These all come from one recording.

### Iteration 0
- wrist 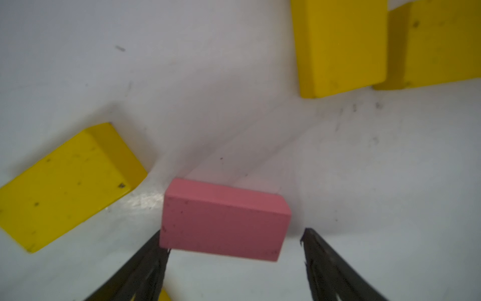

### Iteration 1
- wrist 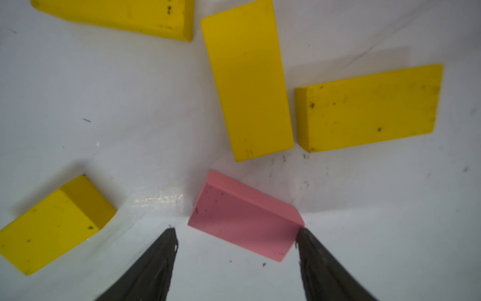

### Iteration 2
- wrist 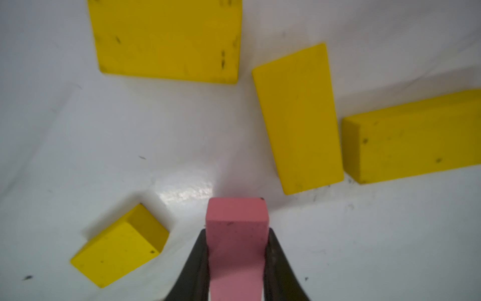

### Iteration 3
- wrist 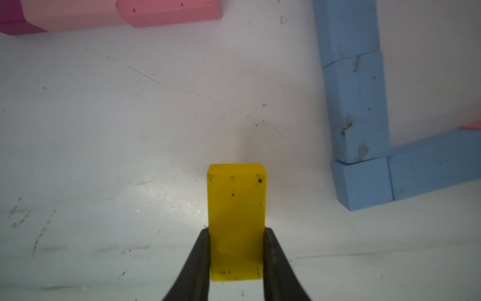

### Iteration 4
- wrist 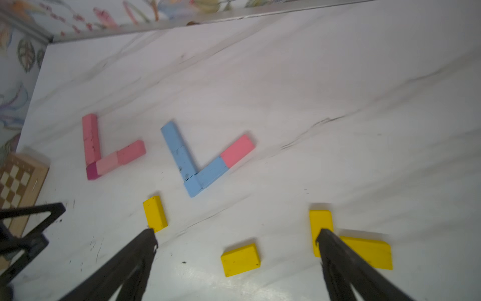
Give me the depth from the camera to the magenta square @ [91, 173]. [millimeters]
Roughly 378 millimeters
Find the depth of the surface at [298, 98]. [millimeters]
Roughly 315 millimeters
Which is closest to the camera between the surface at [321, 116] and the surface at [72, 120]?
The surface at [321, 116]
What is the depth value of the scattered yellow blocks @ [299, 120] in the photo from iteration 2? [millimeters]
Roughly 76 millimeters
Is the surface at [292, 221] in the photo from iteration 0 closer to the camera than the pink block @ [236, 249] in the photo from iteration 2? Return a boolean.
False
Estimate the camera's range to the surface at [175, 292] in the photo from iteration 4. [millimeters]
Roughly 303 millimeters
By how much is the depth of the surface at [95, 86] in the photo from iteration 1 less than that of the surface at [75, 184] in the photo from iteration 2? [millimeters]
22 millimeters
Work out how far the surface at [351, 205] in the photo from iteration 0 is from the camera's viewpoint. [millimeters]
Roughly 101 millimeters
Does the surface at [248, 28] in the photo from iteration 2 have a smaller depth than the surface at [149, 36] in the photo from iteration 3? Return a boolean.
True
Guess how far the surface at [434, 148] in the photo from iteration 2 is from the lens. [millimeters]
Roughly 77 millimeters
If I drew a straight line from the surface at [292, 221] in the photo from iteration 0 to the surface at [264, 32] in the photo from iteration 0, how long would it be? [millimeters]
Roughly 96 millimeters
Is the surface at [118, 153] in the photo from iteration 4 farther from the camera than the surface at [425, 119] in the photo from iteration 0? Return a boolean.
True
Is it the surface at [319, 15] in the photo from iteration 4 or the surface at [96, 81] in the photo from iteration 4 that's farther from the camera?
The surface at [96, 81] in the photo from iteration 4
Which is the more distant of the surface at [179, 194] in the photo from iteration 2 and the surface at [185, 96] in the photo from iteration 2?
The surface at [179, 194] in the photo from iteration 2
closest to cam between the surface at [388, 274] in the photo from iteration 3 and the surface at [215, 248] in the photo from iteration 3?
The surface at [215, 248] in the photo from iteration 3
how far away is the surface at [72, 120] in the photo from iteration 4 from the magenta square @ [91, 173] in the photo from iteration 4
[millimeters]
Roughly 174 millimeters
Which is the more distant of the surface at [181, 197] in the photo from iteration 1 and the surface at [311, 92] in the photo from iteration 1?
The surface at [181, 197] in the photo from iteration 1
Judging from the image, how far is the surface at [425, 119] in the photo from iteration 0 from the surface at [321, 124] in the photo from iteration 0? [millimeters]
Roughly 58 millimeters
